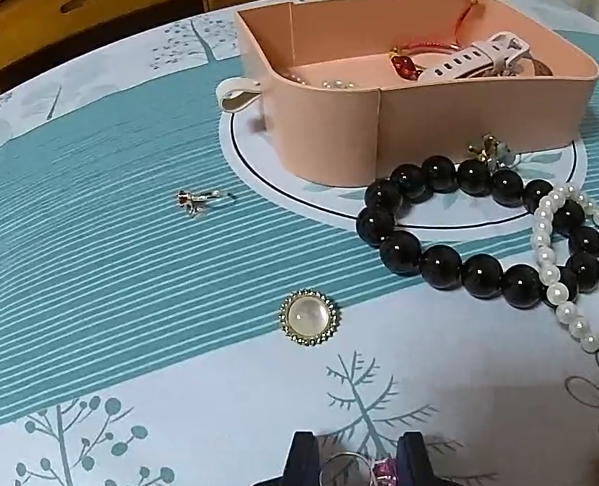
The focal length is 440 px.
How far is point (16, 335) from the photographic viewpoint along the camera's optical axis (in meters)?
0.162

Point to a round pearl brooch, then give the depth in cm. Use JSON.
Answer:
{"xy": [310, 318], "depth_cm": 15.1}

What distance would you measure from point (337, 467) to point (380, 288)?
66 mm

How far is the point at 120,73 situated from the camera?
0.318 metres

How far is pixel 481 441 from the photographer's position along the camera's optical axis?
0.382 feet

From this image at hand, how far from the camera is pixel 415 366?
0.136 metres

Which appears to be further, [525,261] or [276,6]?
[276,6]

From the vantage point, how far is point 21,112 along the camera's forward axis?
1.024 ft

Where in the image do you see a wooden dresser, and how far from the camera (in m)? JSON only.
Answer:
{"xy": [101, 14], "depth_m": 0.780}

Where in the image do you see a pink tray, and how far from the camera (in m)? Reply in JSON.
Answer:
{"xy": [425, 115], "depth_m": 0.175}

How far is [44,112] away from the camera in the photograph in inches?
11.79

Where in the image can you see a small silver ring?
[202, 199]

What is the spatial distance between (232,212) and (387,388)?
101mm

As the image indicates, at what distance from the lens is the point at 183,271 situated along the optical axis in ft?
0.567

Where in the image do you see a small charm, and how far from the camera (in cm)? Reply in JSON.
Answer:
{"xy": [490, 149], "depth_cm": 18.9}

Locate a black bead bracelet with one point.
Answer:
(479, 234)

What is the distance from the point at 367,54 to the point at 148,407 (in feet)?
0.828

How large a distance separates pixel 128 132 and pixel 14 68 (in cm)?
82.2

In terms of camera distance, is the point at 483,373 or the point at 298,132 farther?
the point at 298,132

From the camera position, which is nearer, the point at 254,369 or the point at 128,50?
the point at 254,369

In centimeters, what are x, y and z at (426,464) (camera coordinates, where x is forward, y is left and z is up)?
(8.9, -2.9, -5.0)

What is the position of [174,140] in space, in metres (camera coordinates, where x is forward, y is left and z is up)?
(0.237, 0.069, 0.059)

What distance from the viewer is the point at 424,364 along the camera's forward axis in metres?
0.136
